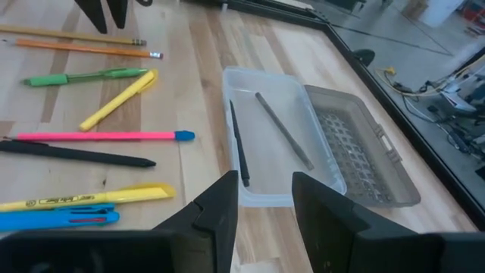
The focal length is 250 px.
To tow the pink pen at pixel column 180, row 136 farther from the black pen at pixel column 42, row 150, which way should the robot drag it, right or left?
right

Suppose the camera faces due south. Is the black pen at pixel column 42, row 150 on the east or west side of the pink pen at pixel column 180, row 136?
east

